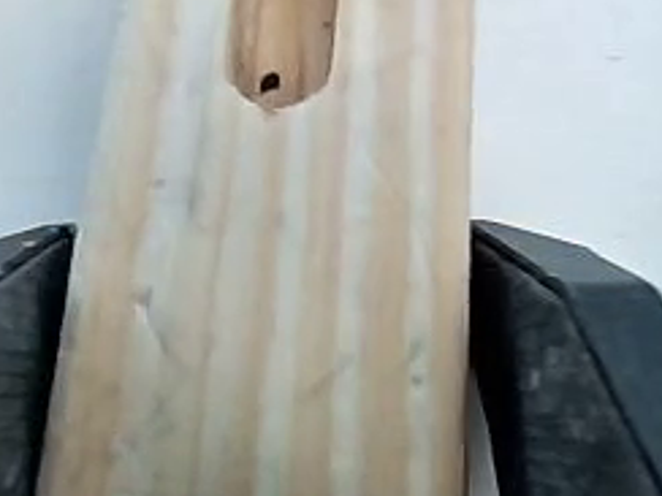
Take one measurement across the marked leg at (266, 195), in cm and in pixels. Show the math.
True span: about 4.0 cm
Edge pixels: (91, 192), (468, 199)
Span in the image = sqrt((468 - 91)^2 + (199 - 192)^2) = 377 px
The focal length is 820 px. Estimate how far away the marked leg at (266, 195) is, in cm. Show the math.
Distance from the camera = focal length * true span / span in the image = 820 * 4.0 / 377 = 8.7 cm
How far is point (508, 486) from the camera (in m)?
0.08
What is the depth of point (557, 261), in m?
0.08
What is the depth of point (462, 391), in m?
0.08
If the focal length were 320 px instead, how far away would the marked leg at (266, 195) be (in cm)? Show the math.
Distance from the camera = focal length * true span / span in the image = 320 * 4.0 / 377 = 3.4 cm
